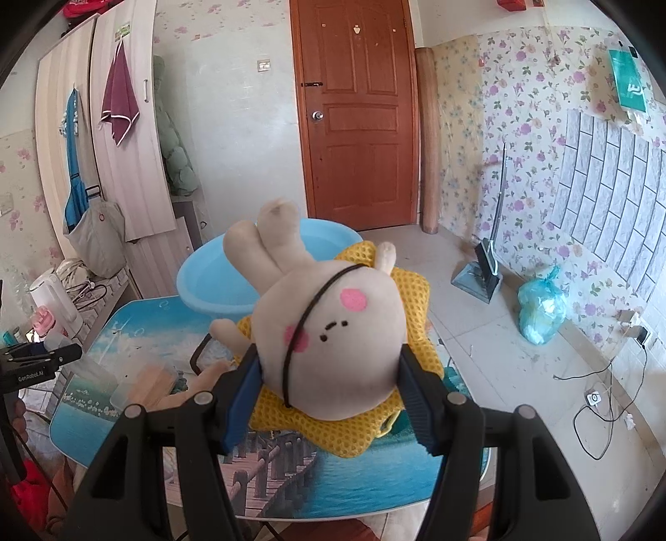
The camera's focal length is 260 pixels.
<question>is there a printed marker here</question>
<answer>no</answer>
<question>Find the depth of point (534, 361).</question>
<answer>79.3 cm</answer>
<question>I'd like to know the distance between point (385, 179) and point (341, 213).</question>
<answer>42.2 cm</answer>
